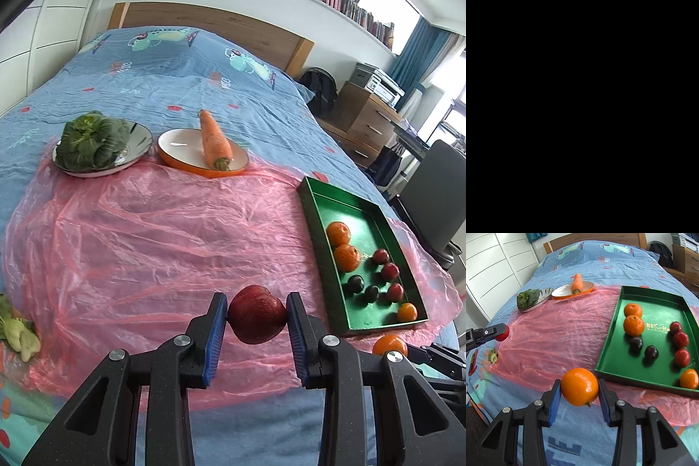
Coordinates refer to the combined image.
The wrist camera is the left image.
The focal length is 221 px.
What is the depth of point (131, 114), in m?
0.397
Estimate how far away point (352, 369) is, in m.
0.059
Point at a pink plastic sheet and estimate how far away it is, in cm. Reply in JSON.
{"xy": [153, 244], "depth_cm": 23.0}
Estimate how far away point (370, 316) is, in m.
0.283
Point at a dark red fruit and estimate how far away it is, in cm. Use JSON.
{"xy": [256, 314], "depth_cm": 10.5}
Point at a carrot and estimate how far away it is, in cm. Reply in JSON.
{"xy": [214, 143], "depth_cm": 34.8}
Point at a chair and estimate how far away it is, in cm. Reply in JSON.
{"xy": [439, 200], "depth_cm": 73.3}
